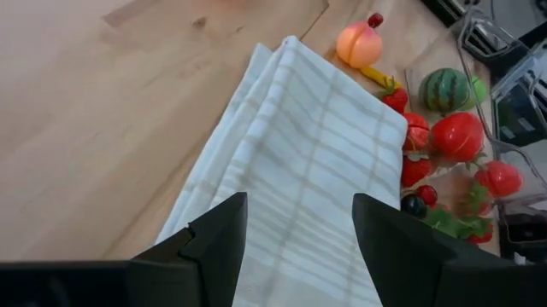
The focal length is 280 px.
**Question:** If the robot turned its wrist camera as little as possible so that the small strawberry at (394, 97) just slipped out of view, would it turn right or left?
**Answer:** left

**Question:** Treating the picture as a map oriented with north at the top, which is further south: the peach-coloured fruit at (360, 39) or the small strawberry at (394, 97)?
**Answer:** the small strawberry

**Question:** With y growing downward, would a filter keeping objects whose y is greater than the y of the small strawberry at (394, 97) keep the peach-coloured fruit at (360, 39)?
**Answer:** no

